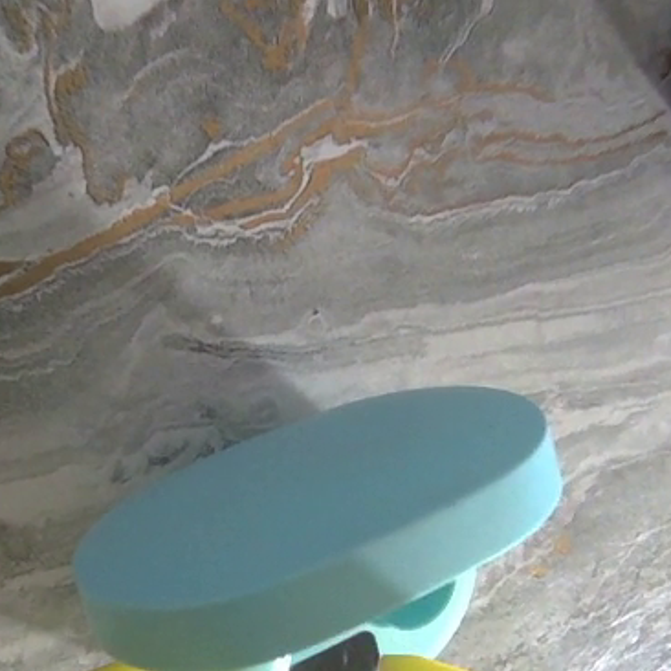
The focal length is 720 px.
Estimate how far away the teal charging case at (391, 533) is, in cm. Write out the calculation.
Physical size ≈ 4.9 cm
Opposite edges: (119, 659), (555, 459)
Apparent size = √((555 - 119)² + (659 - 459)²) = 480 px
Depth = focal length · physical size / apparent size = 720 · 4.9 / 480 = 7.4 cm
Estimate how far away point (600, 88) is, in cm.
12.9
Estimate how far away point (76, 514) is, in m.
0.11
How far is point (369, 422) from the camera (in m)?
0.09
